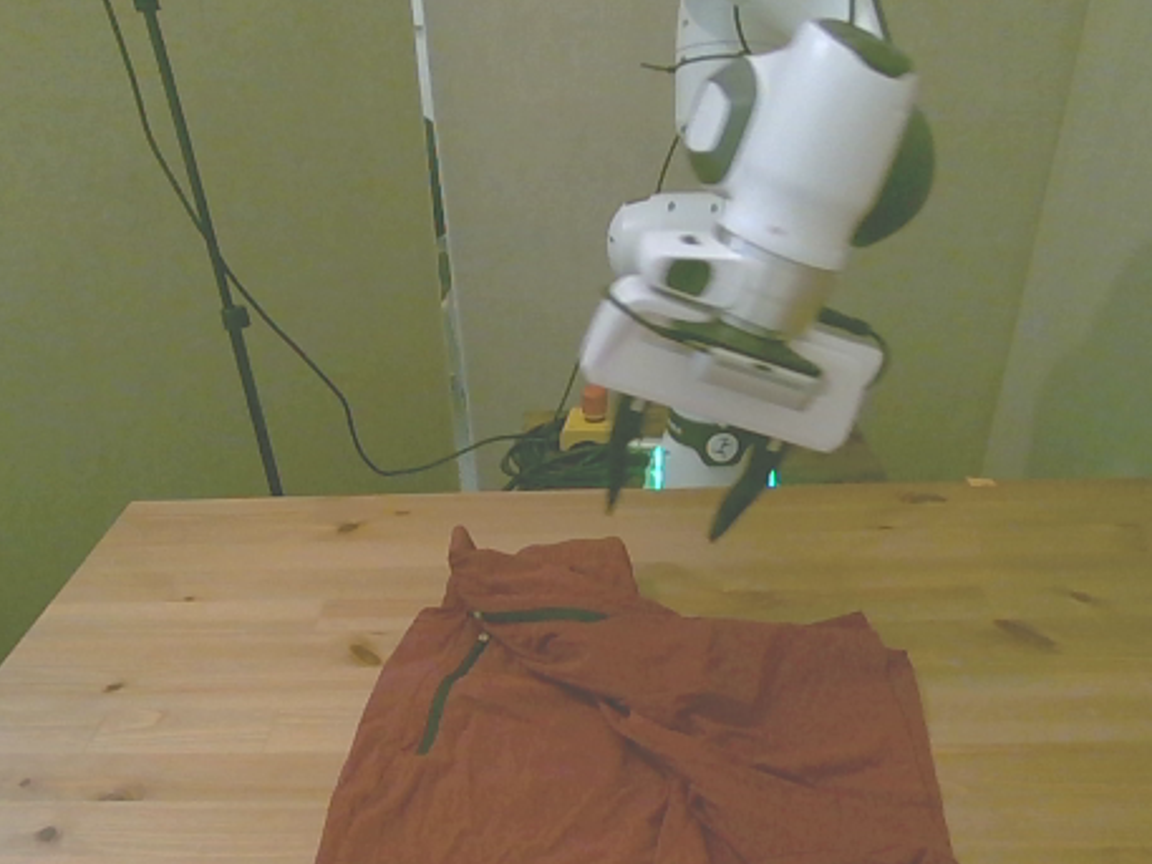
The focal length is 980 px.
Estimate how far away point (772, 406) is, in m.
0.70
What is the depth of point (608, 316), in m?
0.67
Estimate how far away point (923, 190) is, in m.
0.70
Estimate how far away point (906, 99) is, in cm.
57.8
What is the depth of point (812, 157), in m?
0.59
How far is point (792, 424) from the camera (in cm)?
70.5
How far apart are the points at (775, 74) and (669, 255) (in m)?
0.13
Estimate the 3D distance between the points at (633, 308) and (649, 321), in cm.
1.7
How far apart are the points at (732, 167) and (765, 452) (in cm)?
20.0
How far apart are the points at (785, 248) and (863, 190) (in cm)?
5.6
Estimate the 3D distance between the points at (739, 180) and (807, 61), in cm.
8.2
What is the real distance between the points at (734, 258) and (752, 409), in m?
0.11
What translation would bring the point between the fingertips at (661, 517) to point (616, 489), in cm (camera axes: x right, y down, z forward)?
-3.7, -1.9, -2.9
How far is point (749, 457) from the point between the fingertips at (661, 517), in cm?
8.4
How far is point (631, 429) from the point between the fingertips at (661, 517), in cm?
8.7
